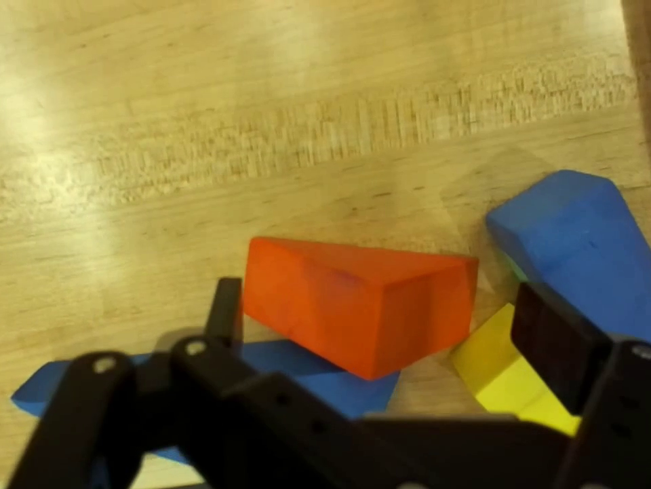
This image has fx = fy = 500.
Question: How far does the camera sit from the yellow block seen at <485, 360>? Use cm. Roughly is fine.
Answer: 21

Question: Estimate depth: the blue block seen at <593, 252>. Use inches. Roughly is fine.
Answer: 7

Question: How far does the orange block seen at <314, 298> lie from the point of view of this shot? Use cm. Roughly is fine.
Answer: 20

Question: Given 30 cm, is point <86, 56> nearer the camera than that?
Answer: Yes.

